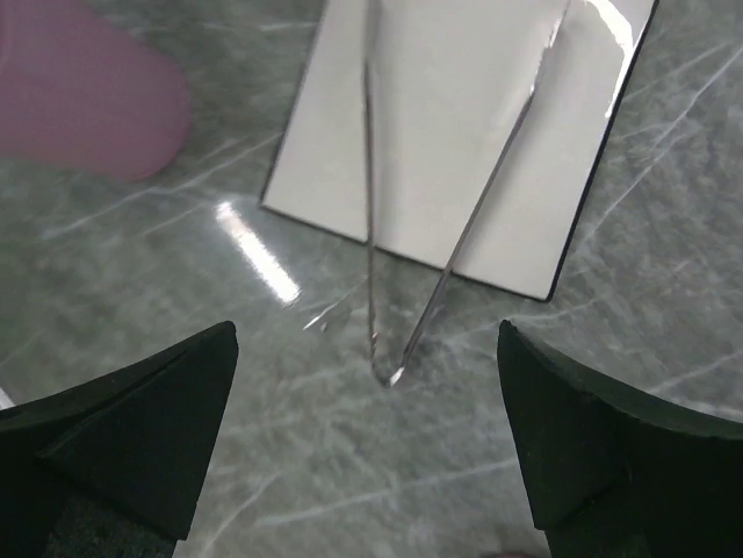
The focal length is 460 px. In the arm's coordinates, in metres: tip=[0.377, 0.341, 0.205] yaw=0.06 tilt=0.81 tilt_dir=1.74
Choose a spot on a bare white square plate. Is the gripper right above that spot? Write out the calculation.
Bare white square plate: at (455, 61)
Going straight down, the gripper lands at: (405, 282)
Gap right in the picture: about 0.034 m
Gap up in the picture: about 0.156 m
Picture right, in the arm's axes = (cos(yaw), sin(yaw)) = (cos(0.06), sin(0.06)) = (0.998, 0.060)
Picture up, in the arm's axes = (-sin(yaw), cos(yaw)) = (-0.060, 0.998)
Move = gap right * picture right + gap up * picture up = 0.034 * (0.998, 0.060) + 0.156 * (-0.060, 0.998) = (0.025, 0.158) m
Target = tip + move = (0.377, 0.341) + (0.025, 0.158) = (0.402, 0.499) m
Distance to move = sqrt(0.025^2 + 0.158^2) = 0.160 m
Lined up (within 0.02 m)? 0.160 >= 0.02, so no
